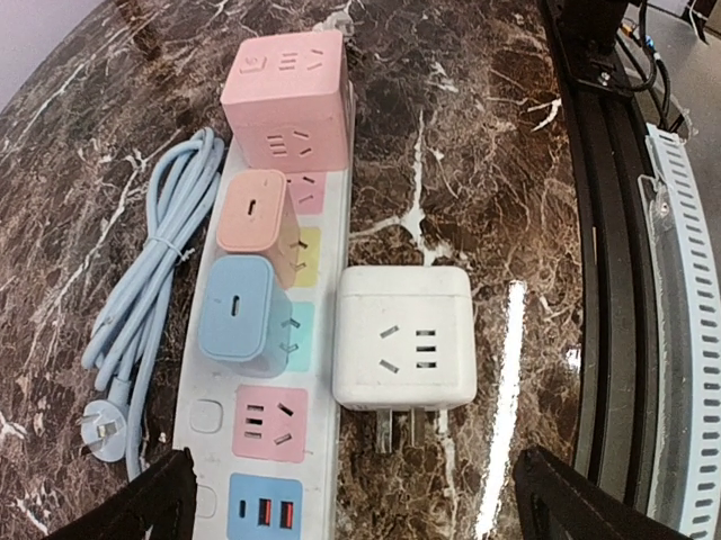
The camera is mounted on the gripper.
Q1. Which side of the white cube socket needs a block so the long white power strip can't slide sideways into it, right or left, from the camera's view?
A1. Left.

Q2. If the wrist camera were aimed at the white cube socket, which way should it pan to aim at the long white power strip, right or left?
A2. Left.

